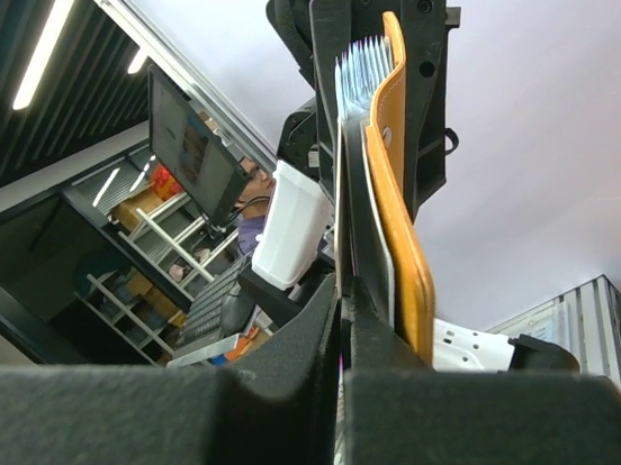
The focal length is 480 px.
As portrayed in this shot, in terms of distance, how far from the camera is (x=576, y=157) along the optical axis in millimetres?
634

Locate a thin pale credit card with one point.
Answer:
(339, 215)

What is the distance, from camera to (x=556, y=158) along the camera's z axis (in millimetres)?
646

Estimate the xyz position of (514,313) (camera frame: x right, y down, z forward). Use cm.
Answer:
(35.3, 14.1, 80.3)

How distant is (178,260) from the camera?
15.028 feet

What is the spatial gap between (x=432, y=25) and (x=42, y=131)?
433.5cm

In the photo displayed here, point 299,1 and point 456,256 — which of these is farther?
point 456,256

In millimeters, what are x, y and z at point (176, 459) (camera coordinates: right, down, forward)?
(-8, 14, 32)

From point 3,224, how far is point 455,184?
4384mm

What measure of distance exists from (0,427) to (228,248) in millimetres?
4758

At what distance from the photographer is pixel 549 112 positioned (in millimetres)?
621

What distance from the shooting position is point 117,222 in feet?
14.893

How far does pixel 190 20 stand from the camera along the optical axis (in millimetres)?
779

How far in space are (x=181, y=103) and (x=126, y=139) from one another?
455.3 centimetres

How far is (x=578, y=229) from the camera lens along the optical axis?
0.683m

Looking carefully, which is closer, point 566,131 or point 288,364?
point 288,364

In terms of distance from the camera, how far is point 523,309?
0.792 meters

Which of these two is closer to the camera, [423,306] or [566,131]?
[423,306]
